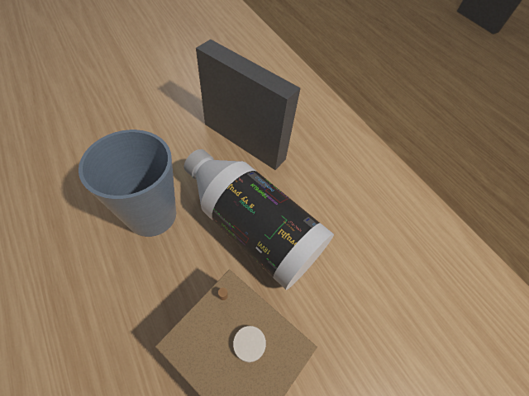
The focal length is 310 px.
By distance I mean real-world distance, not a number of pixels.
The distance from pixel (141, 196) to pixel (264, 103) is 0.148 m.
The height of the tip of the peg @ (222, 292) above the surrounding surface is 0.010 m.
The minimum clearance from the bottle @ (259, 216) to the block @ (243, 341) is 0.026 m.
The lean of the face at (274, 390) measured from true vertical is 90 deg.
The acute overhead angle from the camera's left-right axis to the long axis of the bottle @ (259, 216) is 44 deg.
